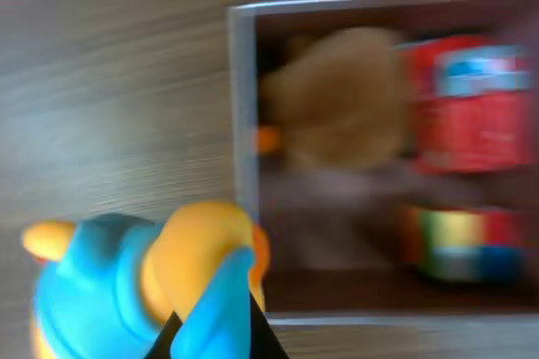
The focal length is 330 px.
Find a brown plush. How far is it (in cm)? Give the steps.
Pixel: (343, 97)
Opposite edges: (266, 111), (407, 91)
Apparent size = √((407 − 266)² + (111 − 91)²) = 142 px
Physical size ≈ 8.7 cm
Distance from the camera = focal length × physical size ÷ apparent size = 330 × 8.7 ÷ 142 = 20.2 cm
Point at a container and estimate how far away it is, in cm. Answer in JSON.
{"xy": [246, 154], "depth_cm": 20.3}
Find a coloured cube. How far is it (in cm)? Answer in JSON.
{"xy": [461, 241], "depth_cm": 22.9}
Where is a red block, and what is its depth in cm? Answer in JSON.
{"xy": [471, 107], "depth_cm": 20.5}
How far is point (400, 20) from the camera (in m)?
0.216
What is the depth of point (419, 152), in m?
0.245
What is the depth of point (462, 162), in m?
0.212
